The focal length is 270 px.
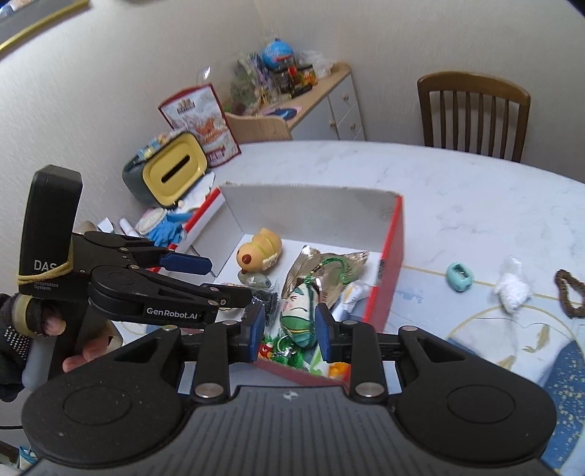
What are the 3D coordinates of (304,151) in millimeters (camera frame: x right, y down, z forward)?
(35, -222, 629)

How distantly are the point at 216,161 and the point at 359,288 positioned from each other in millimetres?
585

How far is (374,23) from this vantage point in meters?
0.774

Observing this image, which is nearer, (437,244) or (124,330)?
(437,244)

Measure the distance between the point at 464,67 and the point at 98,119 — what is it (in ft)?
4.093

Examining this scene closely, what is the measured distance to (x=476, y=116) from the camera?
31.35 inches

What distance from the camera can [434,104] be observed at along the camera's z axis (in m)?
0.853

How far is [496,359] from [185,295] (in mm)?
319

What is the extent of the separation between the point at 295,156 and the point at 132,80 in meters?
0.540

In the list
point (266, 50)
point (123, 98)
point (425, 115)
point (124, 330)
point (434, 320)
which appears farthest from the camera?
point (266, 50)

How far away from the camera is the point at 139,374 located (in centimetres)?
5.7

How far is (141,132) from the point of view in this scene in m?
0.665

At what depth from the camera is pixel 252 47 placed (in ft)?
3.093

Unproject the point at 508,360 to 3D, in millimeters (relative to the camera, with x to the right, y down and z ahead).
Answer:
(245, 130, 213)

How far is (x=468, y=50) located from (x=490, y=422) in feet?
3.850

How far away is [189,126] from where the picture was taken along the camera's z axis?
63.5cm

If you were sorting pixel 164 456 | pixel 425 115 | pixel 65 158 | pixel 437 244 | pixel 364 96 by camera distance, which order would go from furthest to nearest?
pixel 364 96
pixel 425 115
pixel 65 158
pixel 437 244
pixel 164 456

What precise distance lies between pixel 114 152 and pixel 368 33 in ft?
3.321

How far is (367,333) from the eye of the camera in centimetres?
8.6

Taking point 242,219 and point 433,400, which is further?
point 242,219

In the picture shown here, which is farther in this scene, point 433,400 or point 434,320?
point 434,320

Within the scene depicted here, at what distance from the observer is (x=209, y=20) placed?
28.77 inches

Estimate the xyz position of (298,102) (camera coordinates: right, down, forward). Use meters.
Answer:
(0.028, -0.469, 0.819)
